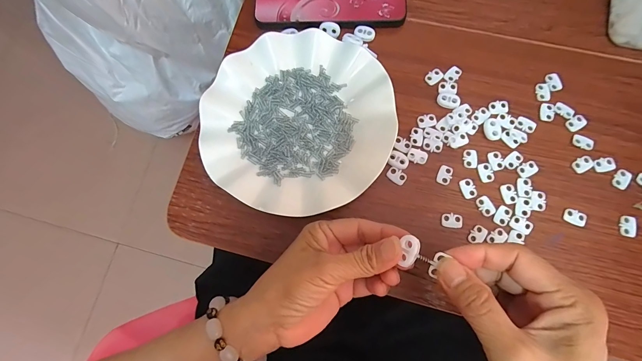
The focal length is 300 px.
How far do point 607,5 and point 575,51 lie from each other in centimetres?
6.6

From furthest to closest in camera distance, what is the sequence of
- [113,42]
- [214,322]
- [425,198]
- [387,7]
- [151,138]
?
[151,138] → [113,42] → [387,7] → [425,198] → [214,322]

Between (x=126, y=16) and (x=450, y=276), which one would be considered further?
(x=126, y=16)

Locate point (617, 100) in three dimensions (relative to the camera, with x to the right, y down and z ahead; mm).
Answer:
(299, -80, 304)

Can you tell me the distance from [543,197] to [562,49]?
163 millimetres

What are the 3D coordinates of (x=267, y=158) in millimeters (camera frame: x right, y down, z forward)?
(-53, -21, 297)

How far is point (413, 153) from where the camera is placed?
29.6cm

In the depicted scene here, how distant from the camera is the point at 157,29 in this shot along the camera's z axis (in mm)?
523

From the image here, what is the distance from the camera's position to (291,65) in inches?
12.45

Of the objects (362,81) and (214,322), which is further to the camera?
(362,81)

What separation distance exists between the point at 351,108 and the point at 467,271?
184 millimetres

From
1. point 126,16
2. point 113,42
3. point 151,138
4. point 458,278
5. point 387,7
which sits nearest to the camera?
point 458,278

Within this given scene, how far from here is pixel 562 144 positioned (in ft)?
0.969

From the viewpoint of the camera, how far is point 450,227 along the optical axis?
0.930 feet

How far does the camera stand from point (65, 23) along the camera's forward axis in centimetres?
53.7

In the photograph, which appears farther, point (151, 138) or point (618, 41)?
point (151, 138)

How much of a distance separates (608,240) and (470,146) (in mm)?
147

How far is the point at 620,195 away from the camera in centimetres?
28.3

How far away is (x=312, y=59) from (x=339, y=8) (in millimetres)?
70

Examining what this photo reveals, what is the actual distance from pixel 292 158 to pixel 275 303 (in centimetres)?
14.1

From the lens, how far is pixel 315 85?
31.4 centimetres

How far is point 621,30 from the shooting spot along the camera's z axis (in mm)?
309

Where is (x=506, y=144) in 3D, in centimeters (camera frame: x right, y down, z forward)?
(18.3, -3.6, 29.8)
